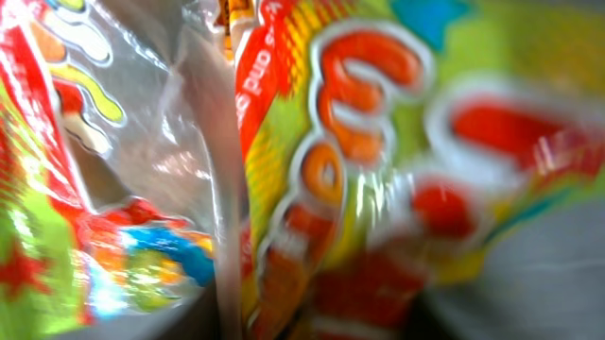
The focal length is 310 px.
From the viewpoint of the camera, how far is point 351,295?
0.283ft
